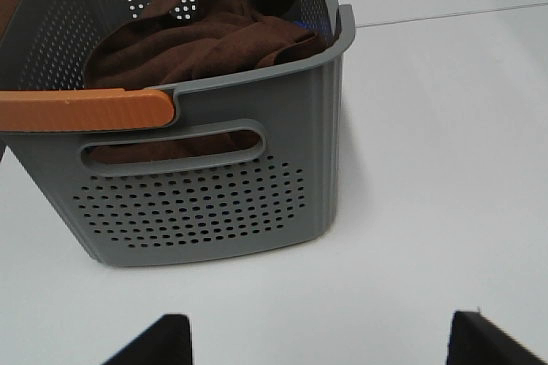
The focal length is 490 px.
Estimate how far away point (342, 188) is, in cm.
50.0
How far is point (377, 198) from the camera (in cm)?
49.0
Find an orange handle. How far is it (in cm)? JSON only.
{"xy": [85, 107], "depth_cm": 29.0}
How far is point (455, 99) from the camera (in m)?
0.590
